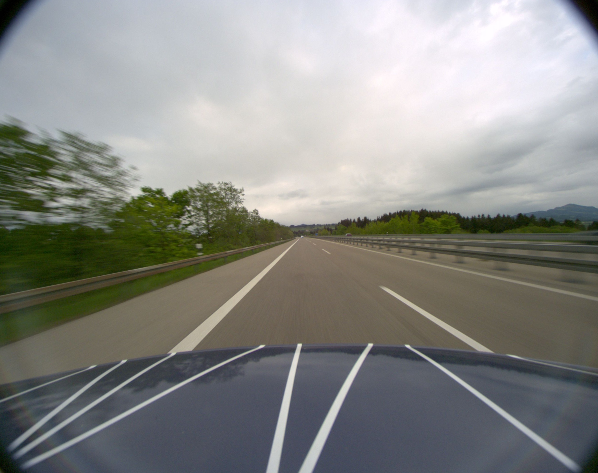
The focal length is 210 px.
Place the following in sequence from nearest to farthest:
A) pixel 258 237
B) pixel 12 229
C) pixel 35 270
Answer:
1. pixel 12 229
2. pixel 35 270
3. pixel 258 237

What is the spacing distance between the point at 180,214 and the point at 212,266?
14.3m

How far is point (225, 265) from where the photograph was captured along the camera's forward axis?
528 inches

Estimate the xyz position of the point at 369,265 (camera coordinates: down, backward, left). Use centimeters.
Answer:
(136, -1051, -345)

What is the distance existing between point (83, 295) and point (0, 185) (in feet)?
32.5

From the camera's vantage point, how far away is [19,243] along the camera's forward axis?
1027 cm

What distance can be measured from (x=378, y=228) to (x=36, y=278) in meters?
78.5

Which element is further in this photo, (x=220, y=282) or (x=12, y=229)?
(x=12, y=229)

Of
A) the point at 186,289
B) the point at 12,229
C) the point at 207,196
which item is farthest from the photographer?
the point at 207,196

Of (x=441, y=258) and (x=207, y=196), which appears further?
(x=207, y=196)

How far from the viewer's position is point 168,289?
7.62m

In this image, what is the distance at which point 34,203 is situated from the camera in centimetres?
817

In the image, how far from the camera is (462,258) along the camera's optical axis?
908cm

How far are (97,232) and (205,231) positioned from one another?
54.7 feet

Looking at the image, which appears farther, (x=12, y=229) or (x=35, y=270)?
(x=35, y=270)

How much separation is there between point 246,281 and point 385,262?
24.8 feet

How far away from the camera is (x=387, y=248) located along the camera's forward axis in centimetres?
2010

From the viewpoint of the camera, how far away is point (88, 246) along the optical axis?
11.3 m

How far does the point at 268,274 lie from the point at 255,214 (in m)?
46.1

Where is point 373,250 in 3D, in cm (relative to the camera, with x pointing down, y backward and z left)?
(104, -1950, -680)

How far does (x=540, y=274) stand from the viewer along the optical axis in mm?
7102

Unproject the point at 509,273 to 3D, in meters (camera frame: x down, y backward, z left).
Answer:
(1.23, -7.44, -7.41)

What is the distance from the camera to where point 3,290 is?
25.0 feet
